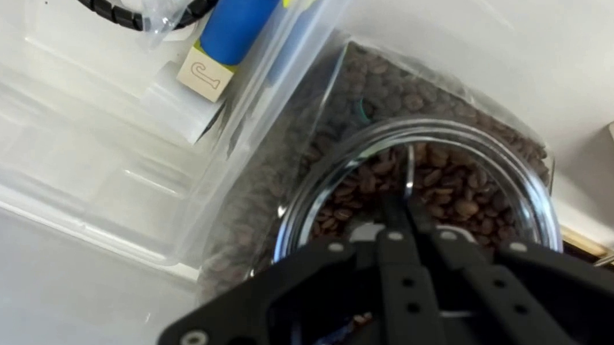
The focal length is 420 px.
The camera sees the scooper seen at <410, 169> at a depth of 18.8 cm.
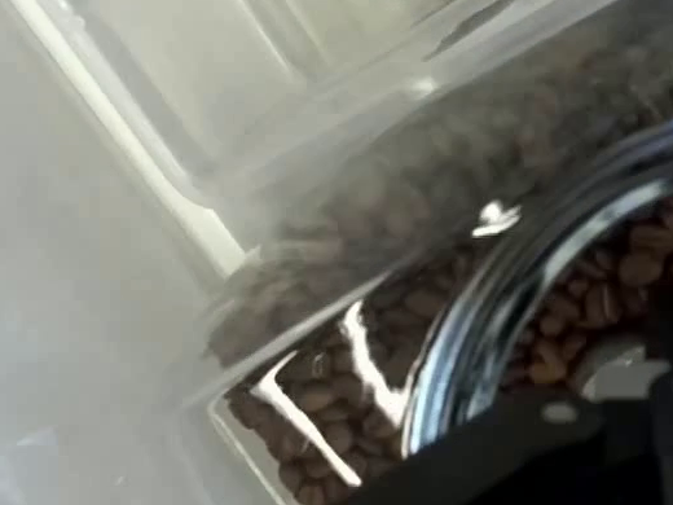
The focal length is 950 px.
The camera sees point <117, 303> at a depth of 31.9 cm.
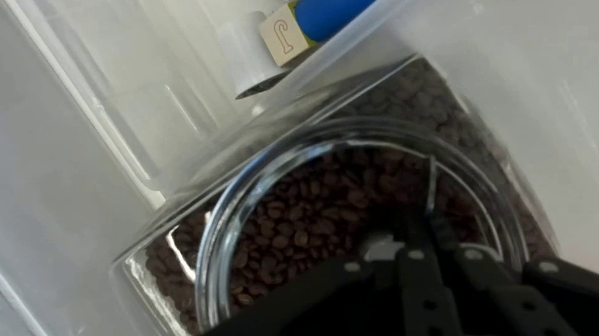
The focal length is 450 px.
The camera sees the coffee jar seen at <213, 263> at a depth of 15.9 cm.
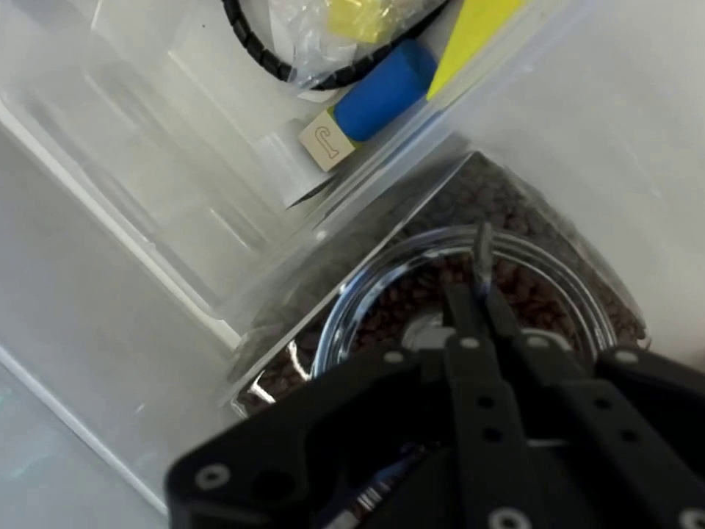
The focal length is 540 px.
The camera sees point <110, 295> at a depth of 35.3 cm.
